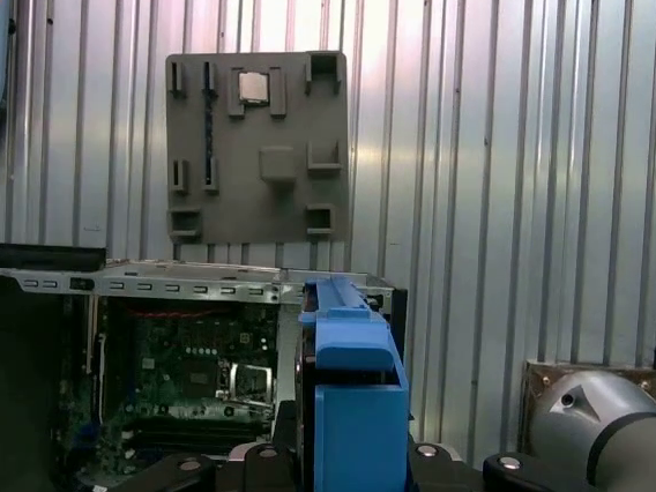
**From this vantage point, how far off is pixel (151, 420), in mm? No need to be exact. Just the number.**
511

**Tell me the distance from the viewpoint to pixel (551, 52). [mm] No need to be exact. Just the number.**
550

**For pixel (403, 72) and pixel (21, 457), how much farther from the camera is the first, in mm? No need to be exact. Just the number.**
116

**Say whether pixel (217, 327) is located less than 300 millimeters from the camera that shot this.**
Nope.

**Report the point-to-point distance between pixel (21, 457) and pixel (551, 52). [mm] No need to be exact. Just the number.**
720

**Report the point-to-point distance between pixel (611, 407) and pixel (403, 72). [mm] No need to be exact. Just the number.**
428

